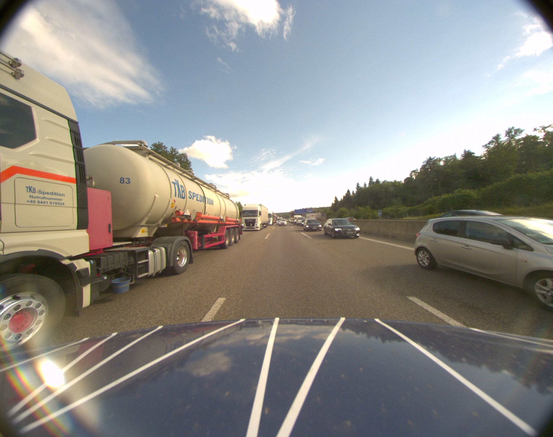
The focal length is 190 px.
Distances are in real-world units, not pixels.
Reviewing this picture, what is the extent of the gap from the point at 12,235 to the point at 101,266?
4.59 feet

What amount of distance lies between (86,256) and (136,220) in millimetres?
1633

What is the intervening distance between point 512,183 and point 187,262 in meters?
47.0

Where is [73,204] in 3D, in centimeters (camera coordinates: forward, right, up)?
(280, -293, 24)

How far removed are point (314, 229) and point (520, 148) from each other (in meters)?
97.2

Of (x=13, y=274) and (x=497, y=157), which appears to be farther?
(x=497, y=157)

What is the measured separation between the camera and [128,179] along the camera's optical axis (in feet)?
14.5

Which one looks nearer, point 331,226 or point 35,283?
point 35,283

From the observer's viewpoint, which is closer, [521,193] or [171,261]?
[171,261]

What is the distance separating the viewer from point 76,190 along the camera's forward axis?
9.29ft

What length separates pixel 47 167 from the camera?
8.22 feet

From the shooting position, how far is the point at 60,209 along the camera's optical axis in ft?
8.64

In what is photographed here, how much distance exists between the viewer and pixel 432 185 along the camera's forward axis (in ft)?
258

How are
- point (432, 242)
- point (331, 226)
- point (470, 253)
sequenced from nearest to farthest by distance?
1. point (470, 253)
2. point (432, 242)
3. point (331, 226)

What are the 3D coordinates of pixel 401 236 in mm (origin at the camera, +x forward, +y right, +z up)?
(12968, 8260, -1052)

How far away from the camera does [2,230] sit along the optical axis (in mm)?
2077

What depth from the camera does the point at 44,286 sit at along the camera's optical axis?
9.00 feet

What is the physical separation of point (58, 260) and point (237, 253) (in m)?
7.27

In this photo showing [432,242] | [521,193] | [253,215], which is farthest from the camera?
[521,193]

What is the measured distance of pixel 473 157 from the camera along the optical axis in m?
79.6

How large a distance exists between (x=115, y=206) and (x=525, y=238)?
9.06 m

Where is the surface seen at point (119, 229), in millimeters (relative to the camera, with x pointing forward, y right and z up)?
(4490, -3650, -199)

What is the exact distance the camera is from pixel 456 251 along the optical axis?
4.33 meters
